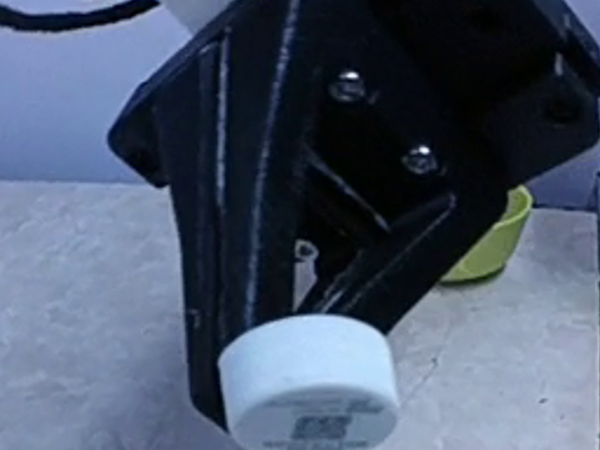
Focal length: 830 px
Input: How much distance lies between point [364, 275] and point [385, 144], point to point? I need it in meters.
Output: 0.026 meters
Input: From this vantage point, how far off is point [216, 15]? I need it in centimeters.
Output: 18.3 centimeters
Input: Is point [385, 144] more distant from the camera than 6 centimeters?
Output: Yes
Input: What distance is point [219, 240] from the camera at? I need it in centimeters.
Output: 13.5 centimeters
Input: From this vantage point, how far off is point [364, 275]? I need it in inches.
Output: 6.1 inches
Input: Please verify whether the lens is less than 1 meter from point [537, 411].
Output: Yes
